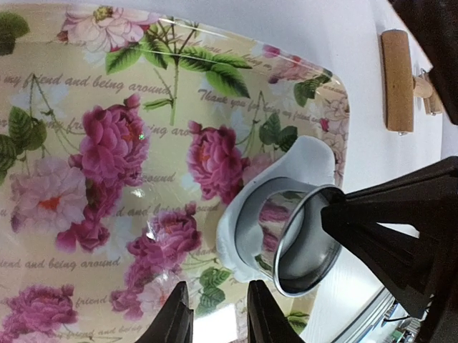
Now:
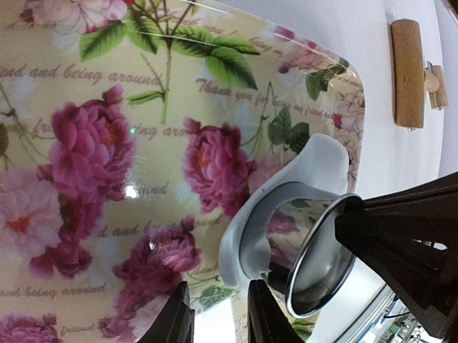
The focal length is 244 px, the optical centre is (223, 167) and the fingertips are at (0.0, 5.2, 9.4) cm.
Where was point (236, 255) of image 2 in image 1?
[232, 238]
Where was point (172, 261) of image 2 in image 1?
[177, 241]
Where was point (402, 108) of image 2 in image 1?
[392, 114]
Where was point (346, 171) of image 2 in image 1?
[332, 169]
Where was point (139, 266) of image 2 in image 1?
[149, 243]
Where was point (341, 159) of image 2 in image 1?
[327, 158]
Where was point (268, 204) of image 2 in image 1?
[259, 195]
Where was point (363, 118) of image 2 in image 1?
[348, 121]
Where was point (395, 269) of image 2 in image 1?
[377, 255]
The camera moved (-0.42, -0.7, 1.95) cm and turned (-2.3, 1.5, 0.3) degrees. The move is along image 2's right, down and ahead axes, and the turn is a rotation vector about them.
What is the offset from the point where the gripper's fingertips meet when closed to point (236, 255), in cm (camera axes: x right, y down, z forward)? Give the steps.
Same point in image 1: (232, 238)
Lens distortion: small
Without the rotation = (232, 238) rotated by (2.3, -1.5, -0.3) degrees = (226, 227)
Parallax in y = 227 − 255 = -28 px
Pixels from centre = 227 − 167 = 60 px
Depth = (focal length × move down − pixels from centre × move ahead) / parallax = (244 × (-0.7) − 60 × 1.95) / (-28) = (-170.8 − 117) / (-28) = -287.8 / (-28) = 10.3 cm
Right of the camera ≈ 0.6 cm
Down from the camera ≈ 3.9 cm
From the fingertips = (right, down, depth) − fingertips = (0.6, 3.9, 10.3) − (0.0, 5.2, 9.4) = (0.6, -1.3, 0.9) cm
Between the fingers? maybe
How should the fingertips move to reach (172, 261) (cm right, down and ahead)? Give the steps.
Same point in image 1: (177, 241)
Lens distortion: small
Without the rotation = (177, 241) rotated by (2.3, -1.5, -0.3) degrees = (171, 231)
Parallax in y = 231 − 261 = -30 px
Pixels from centre = 231 − 167 = 64 px
Depth = (focal length × move down − pixels from centre × move ahead) / parallax = (244 × (-0.7) − 64 × 1.95) / (-30) = (-170.8 − 124.8) / (-30) = -295.6 / (-30) = 9.9 cm
Right of the camera ≈ -2.2 cm
Down from the camera ≈ 4.1 cm
From the fingertips = (right, down, depth) − fingertips = (-2.2, 4.1, 9.9) − (0.0, 5.2, 9.4) = (-2.2, -1.1, 0.5) cm
Between the fingers? maybe
